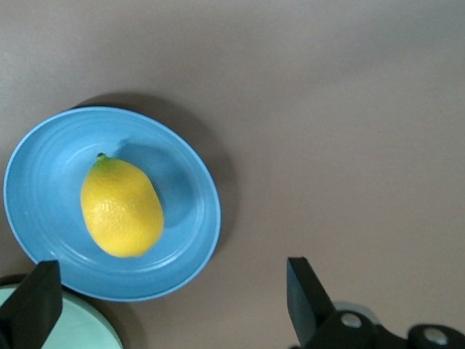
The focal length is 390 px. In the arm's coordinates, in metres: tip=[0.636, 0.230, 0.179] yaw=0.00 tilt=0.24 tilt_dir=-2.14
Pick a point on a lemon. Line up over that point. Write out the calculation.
Lemon: at (121, 207)
Where the gripper would land: (212, 126)
Error right in the picture ≈ -0.065 m
Error up in the picture ≈ -0.046 m
Picture right, in the arm's axes = (cos(yaw), sin(yaw)) = (cos(0.00), sin(0.00)) = (1.000, 0.000)
Picture up, in the arm's axes = (-sin(yaw), cos(yaw)) = (0.000, 1.000)
Move = error right × picture right + error up × picture up = -0.065 × (1.000, 0.000) + (-0.046) × (0.000, 1.000) = (-0.065, -0.046) m
Goal = tip + move = (0.636, 0.230) + (-0.065, -0.046) = (0.571, 0.184) m
Distance to move = √((-0.065)² + (-0.046)²) = 0.080 m
Lined up already (within 0.02 m)? 0.080 ≥ 0.02, so no
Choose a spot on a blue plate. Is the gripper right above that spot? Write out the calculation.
Blue plate: at (51, 162)
Where the gripper would land: (212, 126)
Error right in the picture ≈ -0.146 m
Error up in the picture ≈ -0.033 m
Picture right, in the arm's axes = (cos(yaw), sin(yaw)) = (cos(0.00), sin(0.00)) = (1.000, 0.000)
Picture up, in the arm's axes = (-sin(yaw), cos(yaw)) = (0.000, 1.000)
Move = error right × picture right + error up × picture up = -0.146 × (1.000, 0.000) + (-0.033) × (0.000, 1.000) = (-0.146, -0.033) m
Goal = tip + move = (0.636, 0.230) + (-0.146, -0.033) = (0.490, 0.197) m
Distance to move = √((-0.146)² + (-0.033)²) = 0.150 m
Lined up (within 0.02 m)? 0.150 ≥ 0.02, so no
